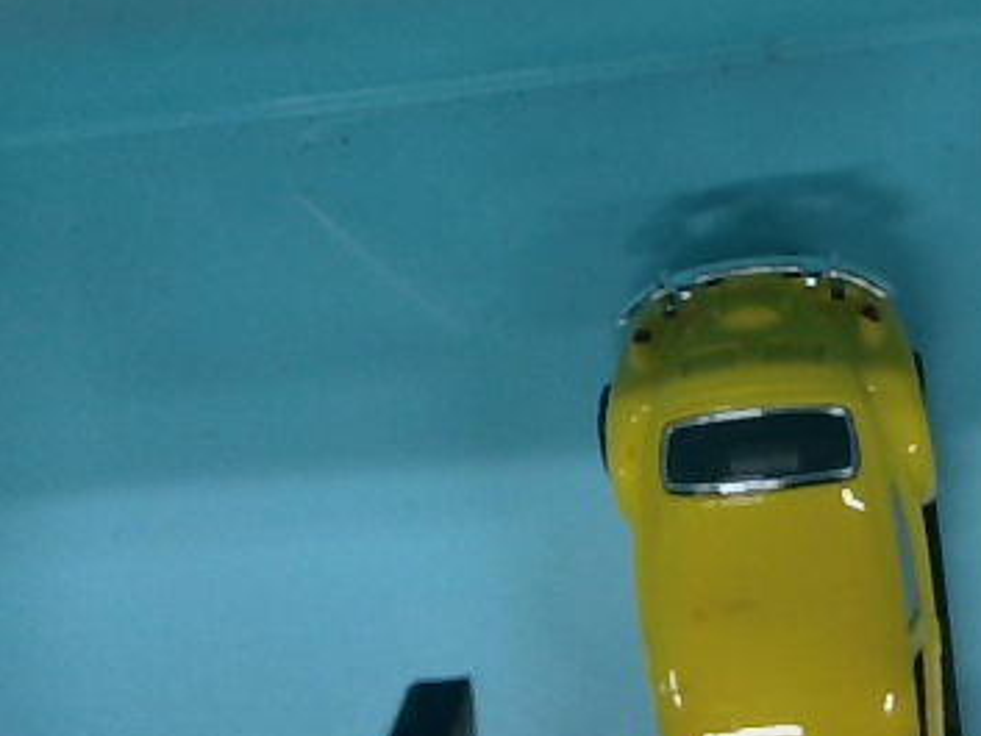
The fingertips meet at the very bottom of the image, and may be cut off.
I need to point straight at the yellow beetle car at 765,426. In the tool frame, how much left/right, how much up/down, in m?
right: 0.001m, up: 0.035m

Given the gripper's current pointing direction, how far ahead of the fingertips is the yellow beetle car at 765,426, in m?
about 0.016m

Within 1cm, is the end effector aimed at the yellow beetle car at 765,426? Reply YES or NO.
NO

